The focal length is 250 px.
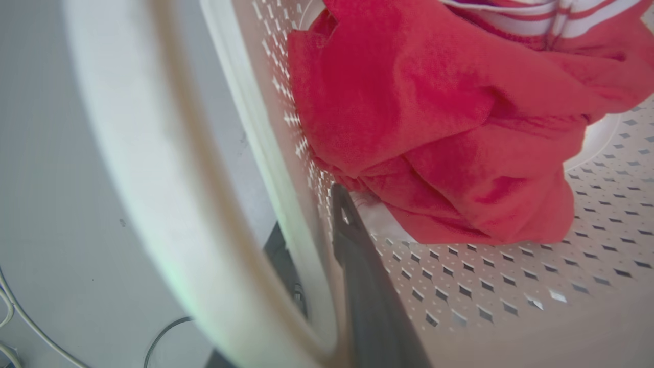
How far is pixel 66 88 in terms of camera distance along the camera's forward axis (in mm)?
367

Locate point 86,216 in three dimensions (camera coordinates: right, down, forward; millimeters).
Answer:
(-395, 67, 400)

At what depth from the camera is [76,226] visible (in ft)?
1.31

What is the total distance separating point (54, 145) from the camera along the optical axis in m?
0.38

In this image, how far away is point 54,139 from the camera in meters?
0.38

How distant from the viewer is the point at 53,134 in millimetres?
377

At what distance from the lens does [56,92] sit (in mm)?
368

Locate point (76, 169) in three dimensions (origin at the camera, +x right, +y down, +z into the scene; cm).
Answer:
(-40.0, -1.1, 38.8)

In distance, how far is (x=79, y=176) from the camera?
39.0 cm

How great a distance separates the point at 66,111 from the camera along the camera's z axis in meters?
0.37

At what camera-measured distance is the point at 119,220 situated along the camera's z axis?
408mm
